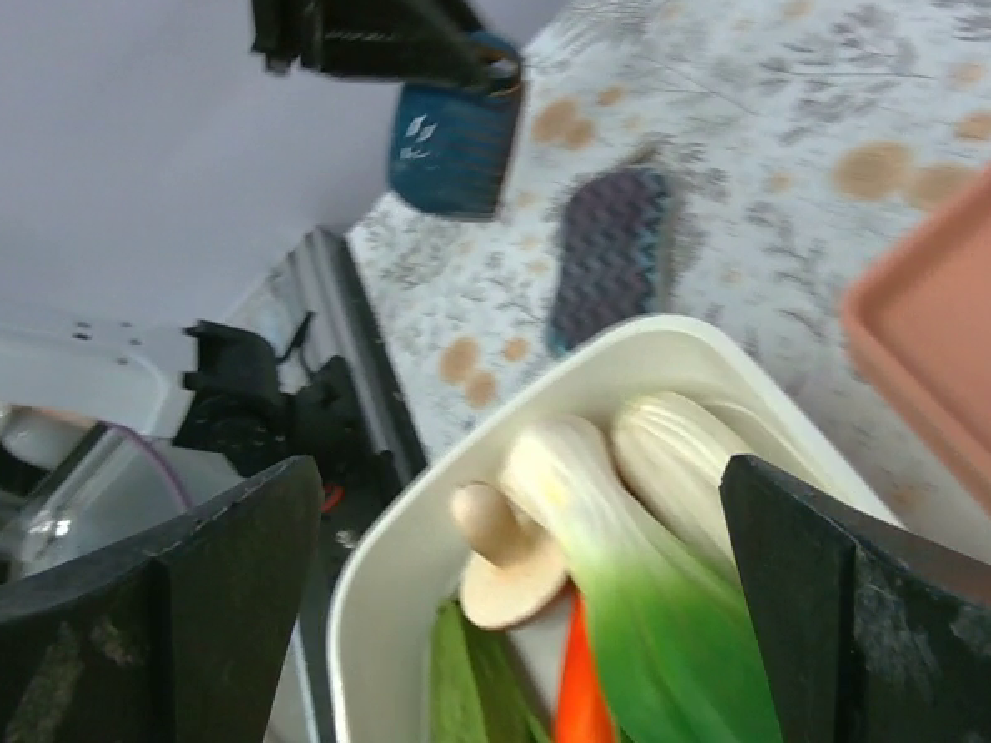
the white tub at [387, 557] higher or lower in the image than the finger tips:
lower
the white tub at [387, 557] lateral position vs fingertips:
0.078 m left
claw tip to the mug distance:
0.239 m
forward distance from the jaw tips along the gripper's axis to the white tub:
0.106 m
